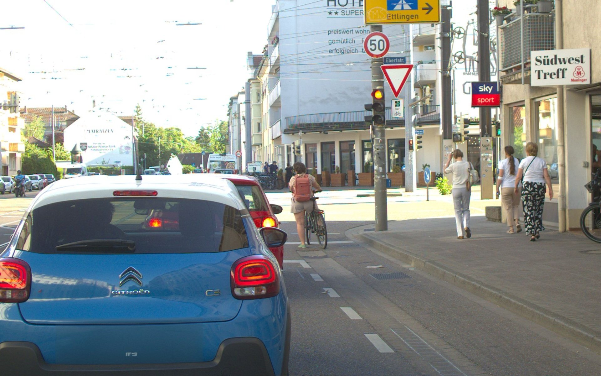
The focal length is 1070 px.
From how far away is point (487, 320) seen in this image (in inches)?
424

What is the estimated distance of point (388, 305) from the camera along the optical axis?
12.4 metres

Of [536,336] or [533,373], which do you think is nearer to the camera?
[533,373]

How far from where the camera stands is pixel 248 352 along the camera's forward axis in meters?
5.46

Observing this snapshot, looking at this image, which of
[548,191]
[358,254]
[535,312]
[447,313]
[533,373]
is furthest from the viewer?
[358,254]

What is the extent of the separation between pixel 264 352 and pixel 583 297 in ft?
21.7

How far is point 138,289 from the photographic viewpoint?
17.8ft

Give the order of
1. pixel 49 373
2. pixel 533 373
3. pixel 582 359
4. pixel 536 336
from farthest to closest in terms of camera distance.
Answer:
pixel 536 336 → pixel 582 359 → pixel 533 373 → pixel 49 373

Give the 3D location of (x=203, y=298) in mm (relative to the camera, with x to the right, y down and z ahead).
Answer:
(-482, 576, 5461)

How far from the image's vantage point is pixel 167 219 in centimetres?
560

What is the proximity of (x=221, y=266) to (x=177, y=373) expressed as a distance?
58 cm

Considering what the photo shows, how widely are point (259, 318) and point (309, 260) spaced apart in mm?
13051

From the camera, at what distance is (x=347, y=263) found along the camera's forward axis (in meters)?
18.1

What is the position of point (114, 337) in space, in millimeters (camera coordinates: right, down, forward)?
(-930, 768, 5425)

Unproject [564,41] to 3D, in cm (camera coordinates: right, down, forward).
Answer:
(487, -259, 1963)

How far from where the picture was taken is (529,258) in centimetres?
1565

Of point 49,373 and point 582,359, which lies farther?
point 582,359

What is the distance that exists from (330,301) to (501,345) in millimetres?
3723

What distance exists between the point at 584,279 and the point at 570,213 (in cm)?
690

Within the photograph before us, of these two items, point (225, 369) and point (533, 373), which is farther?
point (533, 373)

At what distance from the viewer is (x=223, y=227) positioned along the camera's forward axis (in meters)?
5.75

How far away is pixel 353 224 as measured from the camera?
1102 inches

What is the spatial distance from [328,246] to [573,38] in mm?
6056
